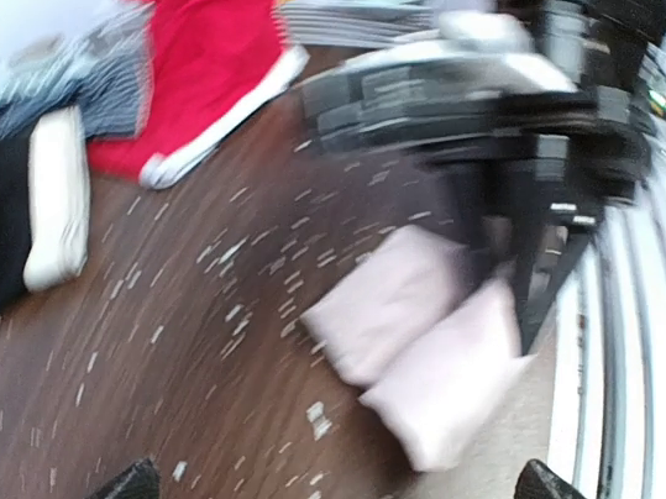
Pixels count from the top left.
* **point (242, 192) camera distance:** 26.7 centimetres
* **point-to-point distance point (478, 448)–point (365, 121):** 14.0 centimetres
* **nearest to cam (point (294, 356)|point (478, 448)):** point (478, 448)
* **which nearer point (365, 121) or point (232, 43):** point (365, 121)
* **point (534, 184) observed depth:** 13.5 centimetres
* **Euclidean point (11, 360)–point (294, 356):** 17.3 centimetres
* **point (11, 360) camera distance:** 18.9 centimetres
